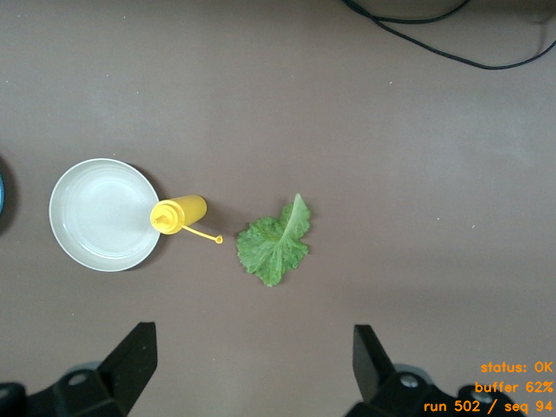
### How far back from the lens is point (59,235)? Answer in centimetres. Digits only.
58.8

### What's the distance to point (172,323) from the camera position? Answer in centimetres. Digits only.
62.7

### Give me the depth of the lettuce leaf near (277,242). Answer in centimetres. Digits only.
58.7

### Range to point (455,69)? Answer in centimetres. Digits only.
56.2

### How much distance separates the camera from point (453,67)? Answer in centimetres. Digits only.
56.2

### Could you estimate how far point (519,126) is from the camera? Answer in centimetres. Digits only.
57.2

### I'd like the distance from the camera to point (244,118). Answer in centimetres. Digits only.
57.9

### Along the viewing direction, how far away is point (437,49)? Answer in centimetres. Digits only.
55.9

